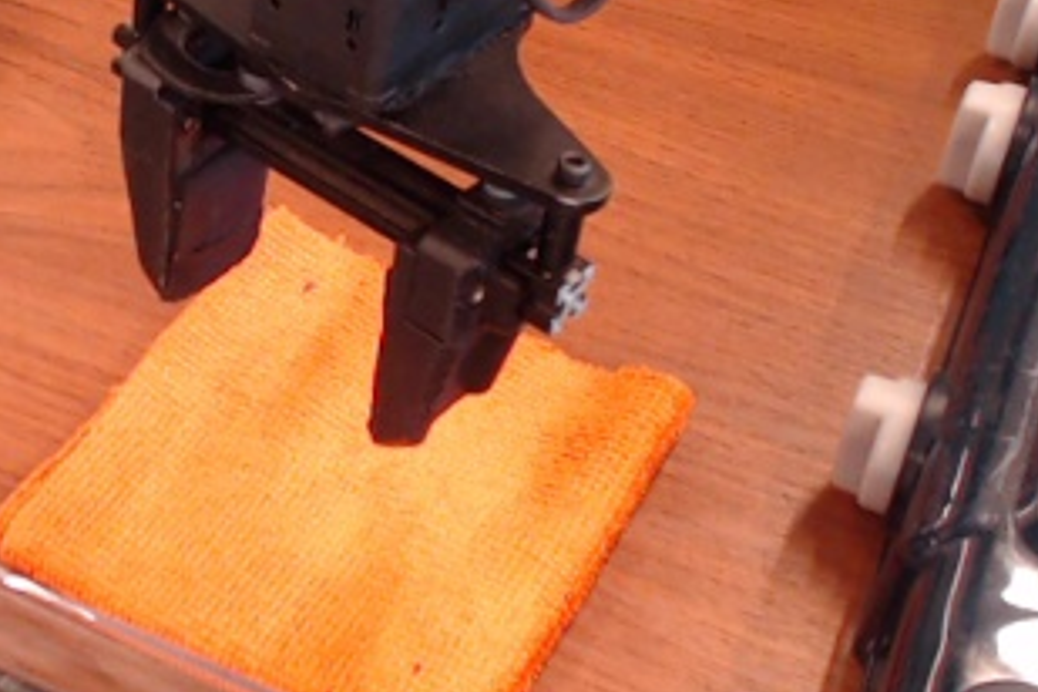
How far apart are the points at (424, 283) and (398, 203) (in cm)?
1.8
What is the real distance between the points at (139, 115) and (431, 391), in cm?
7.3
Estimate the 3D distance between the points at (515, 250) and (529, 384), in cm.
4.1
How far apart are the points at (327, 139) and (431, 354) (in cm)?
4.2
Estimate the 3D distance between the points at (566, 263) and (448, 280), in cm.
1.8
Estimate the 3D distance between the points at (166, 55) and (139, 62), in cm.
0.5
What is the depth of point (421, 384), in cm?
33.3
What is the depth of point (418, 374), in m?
0.332
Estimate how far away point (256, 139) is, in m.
0.354
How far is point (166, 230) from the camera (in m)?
0.370
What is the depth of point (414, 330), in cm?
32.8
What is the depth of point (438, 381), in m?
0.329
